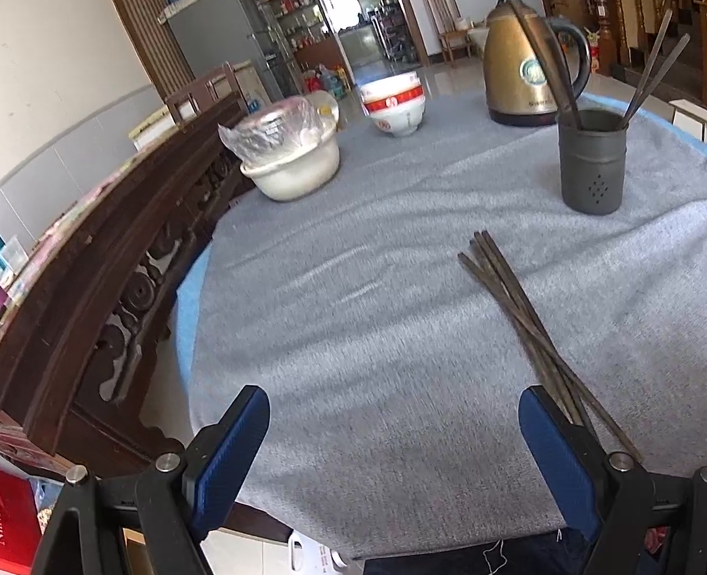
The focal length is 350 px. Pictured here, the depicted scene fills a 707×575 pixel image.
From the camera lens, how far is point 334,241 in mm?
449

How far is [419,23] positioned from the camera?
349.3cm

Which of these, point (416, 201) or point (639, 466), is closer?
point (639, 466)

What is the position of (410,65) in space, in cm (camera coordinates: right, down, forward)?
(69.3, -301.5, 404.9)

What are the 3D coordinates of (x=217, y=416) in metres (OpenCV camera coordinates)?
(-0.134, 0.122, 0.308)

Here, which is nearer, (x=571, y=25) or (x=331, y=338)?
(x=331, y=338)

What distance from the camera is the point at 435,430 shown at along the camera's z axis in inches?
8.92

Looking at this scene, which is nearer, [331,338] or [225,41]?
[331,338]

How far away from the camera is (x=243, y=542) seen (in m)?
0.671

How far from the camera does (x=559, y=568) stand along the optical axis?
164 millimetres

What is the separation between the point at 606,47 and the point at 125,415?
3.696 meters

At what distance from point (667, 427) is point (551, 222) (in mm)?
240

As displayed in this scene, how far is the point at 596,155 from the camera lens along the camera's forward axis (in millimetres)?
262

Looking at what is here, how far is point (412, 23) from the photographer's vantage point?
11.551 ft

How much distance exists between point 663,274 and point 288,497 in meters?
0.366

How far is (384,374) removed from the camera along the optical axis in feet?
0.918

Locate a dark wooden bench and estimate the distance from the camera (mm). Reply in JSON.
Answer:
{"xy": [105, 245], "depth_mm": 401}

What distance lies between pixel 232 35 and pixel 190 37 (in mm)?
386
